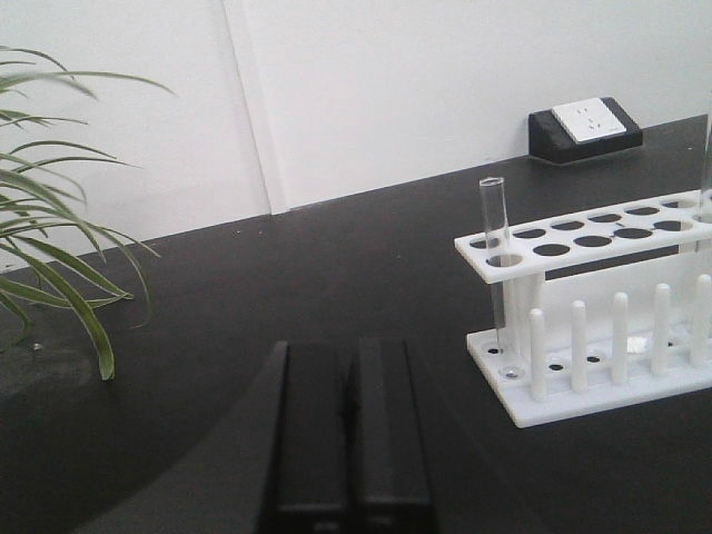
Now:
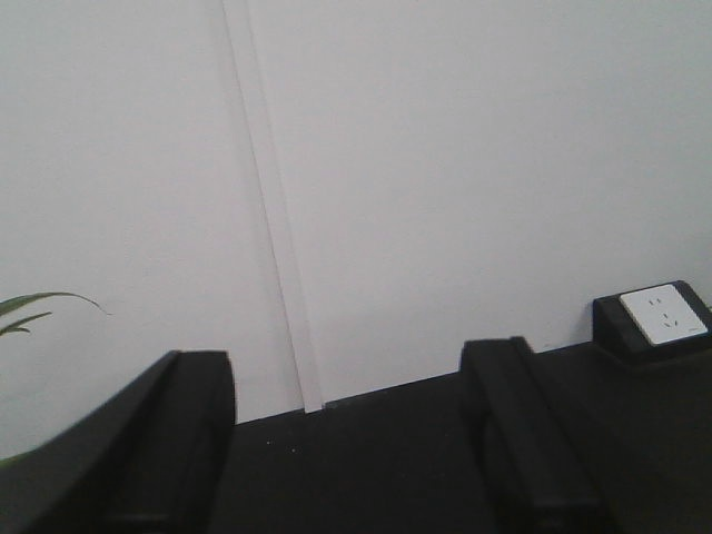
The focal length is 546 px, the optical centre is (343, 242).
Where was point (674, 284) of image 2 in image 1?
[601, 98]
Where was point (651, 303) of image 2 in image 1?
[578, 111]
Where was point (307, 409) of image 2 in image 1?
[273, 213]
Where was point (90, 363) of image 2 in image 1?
[72, 164]
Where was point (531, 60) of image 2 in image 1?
out of view
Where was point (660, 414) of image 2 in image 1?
[578, 184]
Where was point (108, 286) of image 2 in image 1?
[83, 88]
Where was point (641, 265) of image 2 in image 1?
[571, 81]
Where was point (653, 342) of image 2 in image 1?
[578, 140]
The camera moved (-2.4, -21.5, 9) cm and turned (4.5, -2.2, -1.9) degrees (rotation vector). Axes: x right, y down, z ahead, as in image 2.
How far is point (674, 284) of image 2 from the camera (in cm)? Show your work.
In image 1: (601, 98)
Lens distortion: small
With the camera's turn undone = (601, 98) rotated by (-4.5, 2.2, 1.9) degrees = (626, 150)
Disparity in y = 150 - 284 = -134 px
Pixels from centre = 150 - 242 = -92 px
Depth = (focal length * move down - pixels from centre * move ahead) / disparity = (546 * (-21.5) - (-92) * 9) / (-134) = (-11739 - (-828)) / (-134) = -10911 / (-134) = 81.4 cm
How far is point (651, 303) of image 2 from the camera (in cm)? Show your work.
In image 1: (578, 111)
Lens distortion: small
With the camera's turn undone = (578, 111) rotated by (-4.5, 2.2, 1.9) degrees = (603, 162)
Disparity in y = 162 - 303 = -141 px
Pixels from centre = 162 - 242 = -80 px
Depth = (focal length * move down - pixels from centre * move ahead) / disparity = (546 * (-21.5) - (-80) * 9) / (-141) = (-11739 - (-720)) / (-141) = -11019 / (-141) = 78.1 cm
